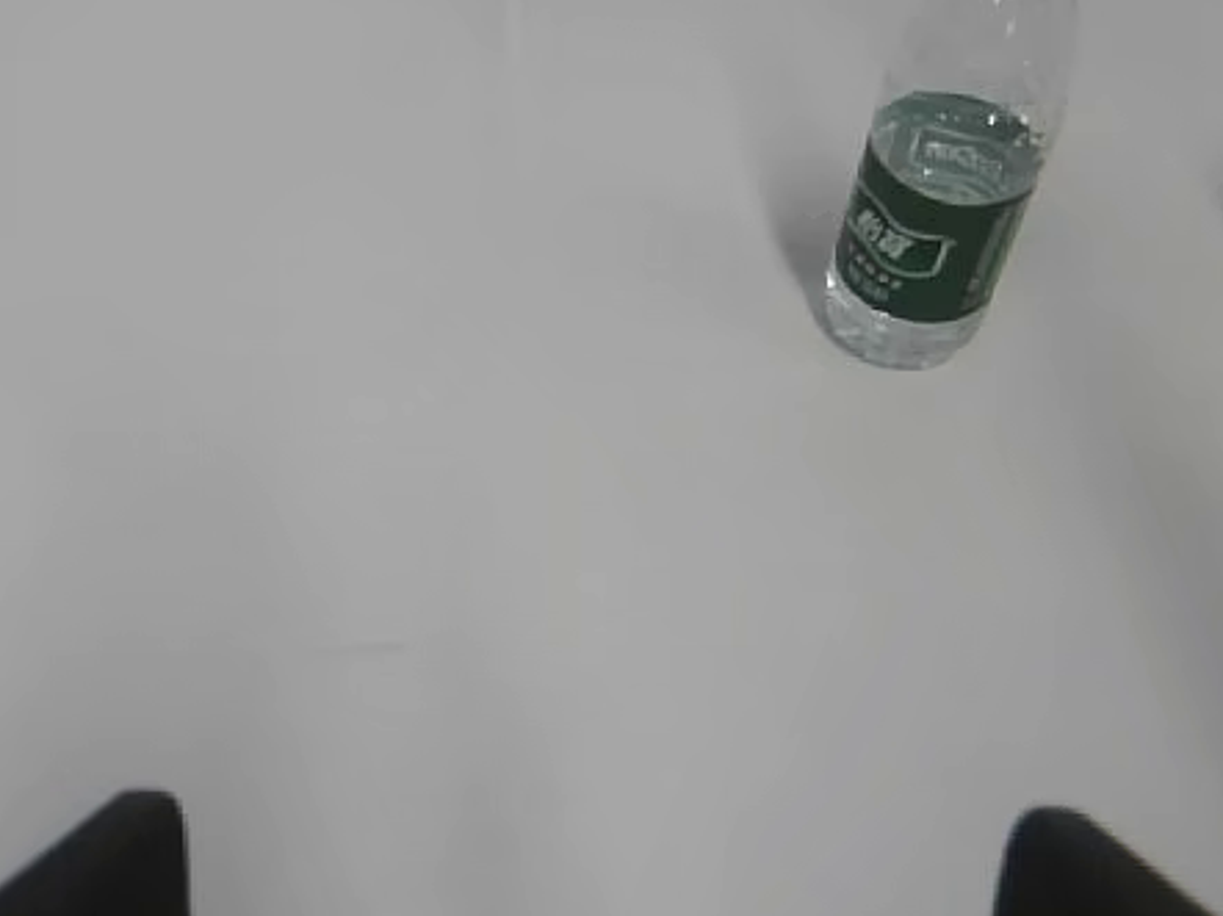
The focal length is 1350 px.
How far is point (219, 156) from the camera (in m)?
0.559
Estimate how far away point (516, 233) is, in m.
0.541
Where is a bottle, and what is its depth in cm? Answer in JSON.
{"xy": [964, 125], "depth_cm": 42.5}
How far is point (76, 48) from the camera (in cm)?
60.1
